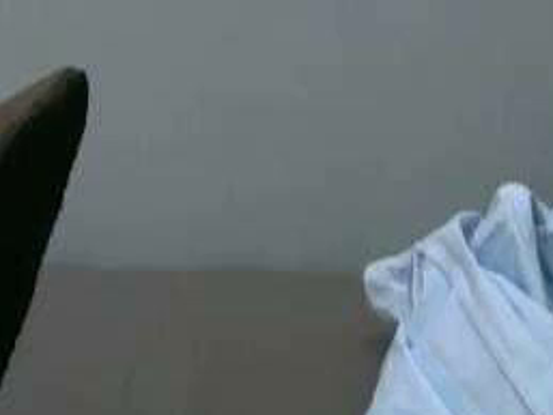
Input: depth of pixel [293, 59] relative to pixel [214, 413], how much more
No need to be exact.
Output: 17 centimeters
Input: Report the depth value at pixel [123, 151]. No need to be exact.
Output: 78 centimeters
Input: Which is closer to the camera if you compare pixel [448, 168] and pixel [181, 362]?
Output: pixel [181, 362]
